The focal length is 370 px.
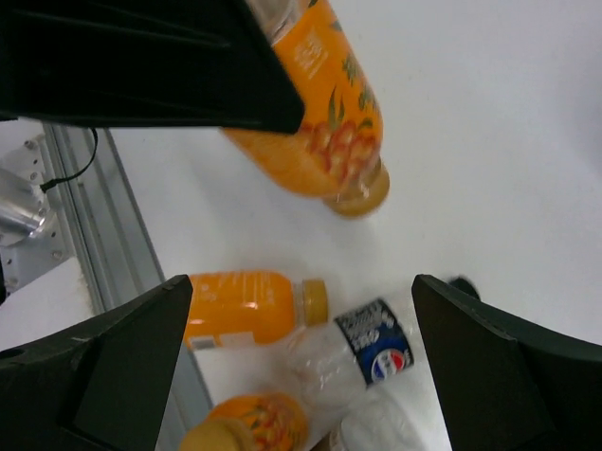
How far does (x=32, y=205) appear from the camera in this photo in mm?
426

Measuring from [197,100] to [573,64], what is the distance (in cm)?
41.3

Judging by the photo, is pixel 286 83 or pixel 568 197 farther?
pixel 568 197

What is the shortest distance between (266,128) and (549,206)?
0.301 meters

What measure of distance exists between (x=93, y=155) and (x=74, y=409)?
0.465 m

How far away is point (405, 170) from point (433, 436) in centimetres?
23.1

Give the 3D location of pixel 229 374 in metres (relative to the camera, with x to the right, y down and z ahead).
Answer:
(-0.064, 0.134, 0.332)

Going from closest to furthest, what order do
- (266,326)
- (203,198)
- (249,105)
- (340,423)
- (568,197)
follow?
(249,105), (340,423), (266,326), (568,197), (203,198)

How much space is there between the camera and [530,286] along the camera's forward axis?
0.984ft

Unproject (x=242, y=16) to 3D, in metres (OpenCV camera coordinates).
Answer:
(-0.016, -0.055, 0.099)

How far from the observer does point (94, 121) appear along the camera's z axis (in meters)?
0.095

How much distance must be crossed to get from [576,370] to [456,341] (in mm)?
49

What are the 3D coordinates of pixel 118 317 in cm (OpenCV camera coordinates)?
(-5.0, 2.5, 10.1)

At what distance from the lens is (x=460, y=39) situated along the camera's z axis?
406 millimetres

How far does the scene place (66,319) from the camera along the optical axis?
15.23 inches

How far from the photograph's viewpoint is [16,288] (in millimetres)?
413

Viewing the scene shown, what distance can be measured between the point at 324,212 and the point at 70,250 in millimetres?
288

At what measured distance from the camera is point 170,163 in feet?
1.435

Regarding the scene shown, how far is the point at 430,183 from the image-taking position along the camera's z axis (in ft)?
1.158

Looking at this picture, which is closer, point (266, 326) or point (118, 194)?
point (266, 326)

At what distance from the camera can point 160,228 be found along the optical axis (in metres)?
0.407

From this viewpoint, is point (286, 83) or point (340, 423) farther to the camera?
point (340, 423)

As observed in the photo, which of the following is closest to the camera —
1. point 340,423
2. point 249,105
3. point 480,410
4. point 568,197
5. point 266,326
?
point 480,410
